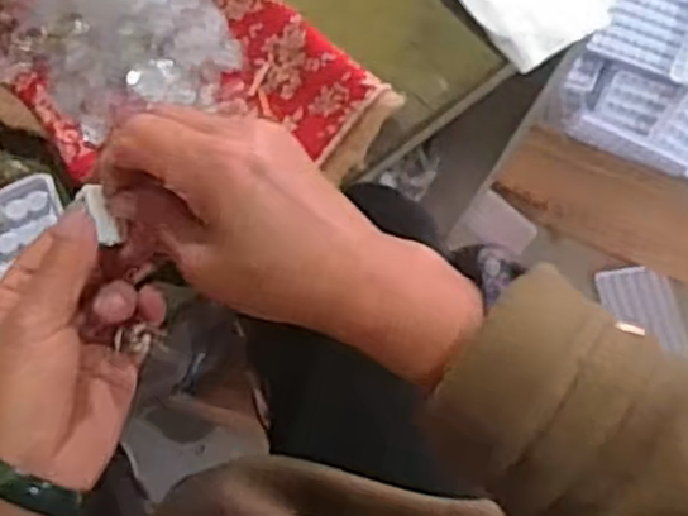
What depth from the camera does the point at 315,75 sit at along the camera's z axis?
526mm

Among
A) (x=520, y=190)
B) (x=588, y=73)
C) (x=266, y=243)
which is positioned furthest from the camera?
(x=520, y=190)

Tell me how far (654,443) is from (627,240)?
2.929 ft

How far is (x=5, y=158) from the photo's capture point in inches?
20.13

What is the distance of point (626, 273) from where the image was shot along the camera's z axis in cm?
125.3

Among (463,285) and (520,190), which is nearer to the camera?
(463,285)

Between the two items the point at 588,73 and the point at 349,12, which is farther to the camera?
the point at 588,73

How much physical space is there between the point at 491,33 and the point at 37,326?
32.4 cm

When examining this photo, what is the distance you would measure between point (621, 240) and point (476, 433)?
902 mm

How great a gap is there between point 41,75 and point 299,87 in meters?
0.146

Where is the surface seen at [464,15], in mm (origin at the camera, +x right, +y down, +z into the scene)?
(72, -146, 564)

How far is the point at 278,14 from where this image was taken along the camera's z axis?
0.532m

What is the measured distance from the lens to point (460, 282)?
0.383 meters

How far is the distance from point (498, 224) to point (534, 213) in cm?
7.4

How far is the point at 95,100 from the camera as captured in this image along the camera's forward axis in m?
0.513

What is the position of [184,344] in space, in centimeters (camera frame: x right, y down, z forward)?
(-12.7, 6.8, 74.1)

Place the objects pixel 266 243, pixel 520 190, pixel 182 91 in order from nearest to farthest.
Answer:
1. pixel 266 243
2. pixel 182 91
3. pixel 520 190

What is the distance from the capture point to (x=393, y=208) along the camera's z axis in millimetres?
593

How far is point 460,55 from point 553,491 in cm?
28.1

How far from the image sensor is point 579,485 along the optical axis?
36.7 cm

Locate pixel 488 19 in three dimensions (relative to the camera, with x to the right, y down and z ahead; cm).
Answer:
(8.5, -14.2, 56.0)

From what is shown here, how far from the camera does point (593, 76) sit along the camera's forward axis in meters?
0.998
